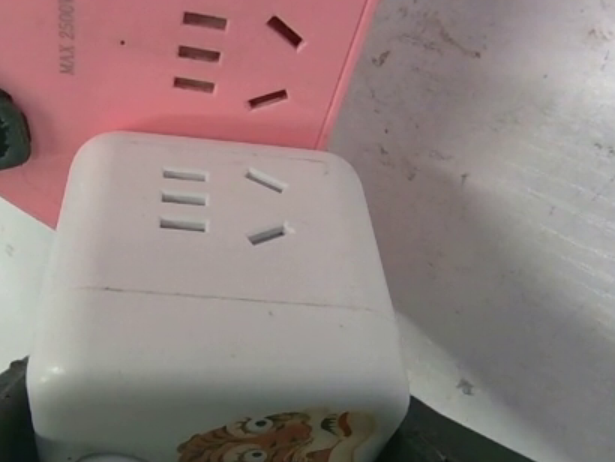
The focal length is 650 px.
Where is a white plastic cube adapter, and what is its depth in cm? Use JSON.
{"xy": [218, 390], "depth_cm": 9.0}
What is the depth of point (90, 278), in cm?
9.7
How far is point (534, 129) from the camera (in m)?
0.142
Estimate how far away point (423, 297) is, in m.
0.169
